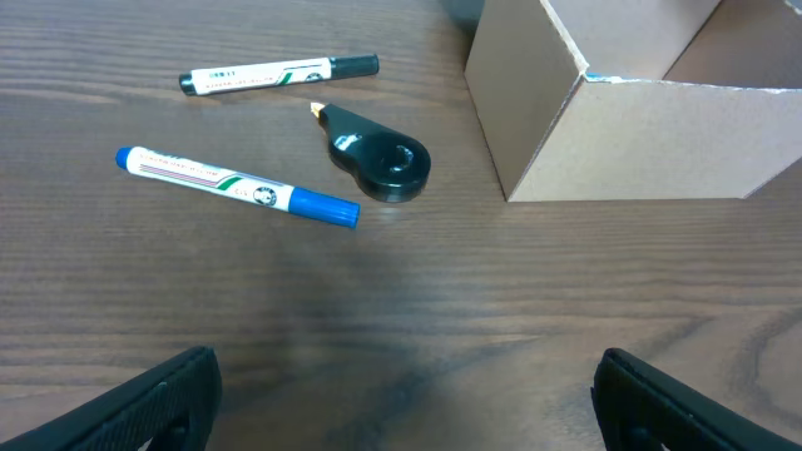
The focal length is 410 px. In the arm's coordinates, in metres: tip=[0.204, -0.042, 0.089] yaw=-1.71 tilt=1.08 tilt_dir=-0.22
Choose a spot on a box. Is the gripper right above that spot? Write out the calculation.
Box: pixel (635, 94)
Spot straight below the gripper: (364, 437)
Gap right in the picture ≈ 0.115 m
Gap up in the picture ≈ 0.138 m
Picture right, in the arm's axes = (cos(yaw), sin(yaw)) = (cos(-1.71), sin(-1.71)) = (-0.139, -0.990)
Picture up, in the arm's axes = (-sin(yaw), cos(yaw)) = (0.990, -0.139)
Move = gap right × picture right + gap up × picture up = 0.115 × (-0.139, -0.990) + 0.138 × (0.990, -0.139) = (0.121, -0.133) m
Goal = tip + move = (0.204, -0.042) + (0.121, -0.133) = (0.325, -0.175) m
Distance to move = √(0.121² + (-0.133)²) = 0.180 m
Lined up (within 0.02 m)? 0.180 ≥ 0.02, so no
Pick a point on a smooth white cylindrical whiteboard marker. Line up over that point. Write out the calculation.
Smooth white cylindrical whiteboard marker: pixel (204, 82)
Spot straight below the gripper: (364, 437)
Gap right in the picture ≈ -0.120 m
Gap up in the picture ≈ 0.205 m
Picture right, in the arm's axes = (cos(yaw), sin(yaw)) = (cos(-1.71), sin(-1.71)) = (-0.139, -0.990)
Picture up, in the arm's axes = (-sin(yaw), cos(yaw)) = (0.990, -0.139)
Move = gap right × picture right + gap up × picture up = -0.120 × (-0.139, -0.990) + 0.205 × (0.990, -0.139) = (0.220, 0.090) m
Goal = tip + move = (0.204, -0.042) + (0.220, 0.090) = (0.424, 0.048) m
Distance to move = √(0.220² + 0.090²) = 0.238 m
Lined up before the move (within 0.02 m)? 0.238 ≥ 0.02, so no
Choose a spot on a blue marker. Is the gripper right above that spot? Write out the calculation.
Blue marker: pixel (223, 182)
Spot straight below the gripper: (364, 437)
Gap right in the picture ≈ -0.087 m
Gap up in the picture ≈ 0.123 m
Picture right, in the arm's axes = (cos(yaw), sin(yaw)) = (cos(-1.71), sin(-1.71)) = (-0.139, -0.990)
Picture up, in the arm's axes = (-sin(yaw), cos(yaw)) = (0.990, -0.139)
Move = gap right × picture right + gap up × picture up = -0.087 × (-0.139, -0.990) + 0.123 × (0.990, -0.139) = (0.134, 0.069) m
Goal = tip + move = (0.204, -0.042) + (0.134, 0.069) = (0.338, 0.027) m
Distance to move = √(0.134² + 0.069²) = 0.151 m
Lined up (within 0.02 m)? 0.151 ≥ 0.02, so no
